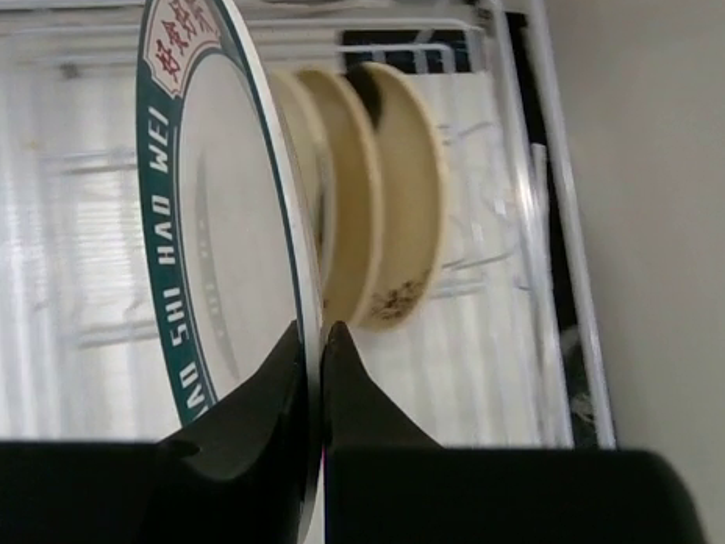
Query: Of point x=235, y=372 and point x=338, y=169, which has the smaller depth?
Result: point x=235, y=372
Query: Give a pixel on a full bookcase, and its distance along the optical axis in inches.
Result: not found
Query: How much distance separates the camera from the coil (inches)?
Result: not in the image
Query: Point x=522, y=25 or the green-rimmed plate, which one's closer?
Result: the green-rimmed plate
